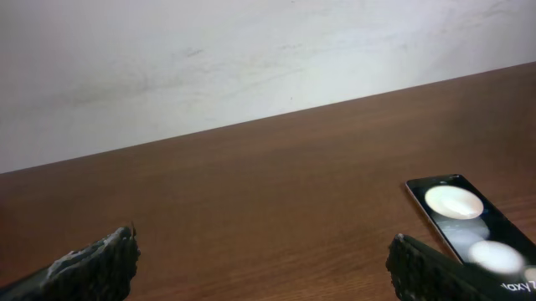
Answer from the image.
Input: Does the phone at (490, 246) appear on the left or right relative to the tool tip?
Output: right
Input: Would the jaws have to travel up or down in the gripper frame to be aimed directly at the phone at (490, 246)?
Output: down
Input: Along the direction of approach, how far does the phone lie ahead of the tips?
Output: 4.8 inches
